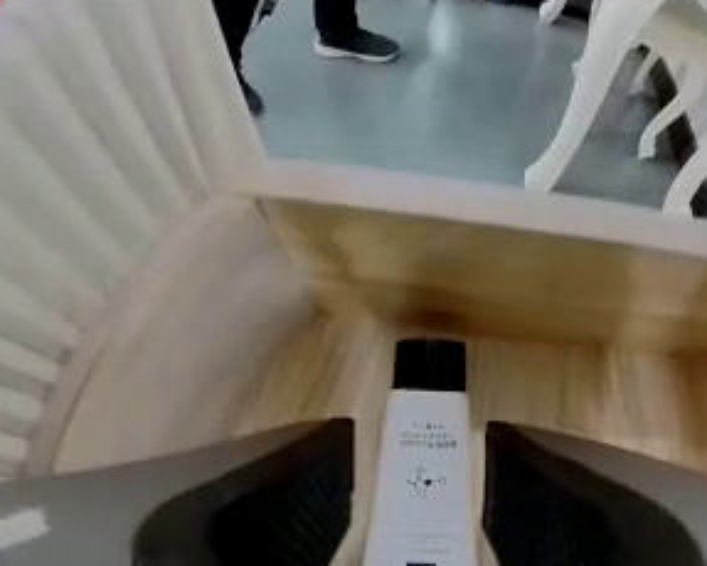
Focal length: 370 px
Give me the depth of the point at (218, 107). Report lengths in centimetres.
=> 9.9
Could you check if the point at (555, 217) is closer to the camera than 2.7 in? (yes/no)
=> no
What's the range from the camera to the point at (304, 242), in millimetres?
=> 137
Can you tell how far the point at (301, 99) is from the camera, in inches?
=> 43.7
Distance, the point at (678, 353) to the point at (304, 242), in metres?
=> 0.201
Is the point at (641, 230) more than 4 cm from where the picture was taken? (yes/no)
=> yes
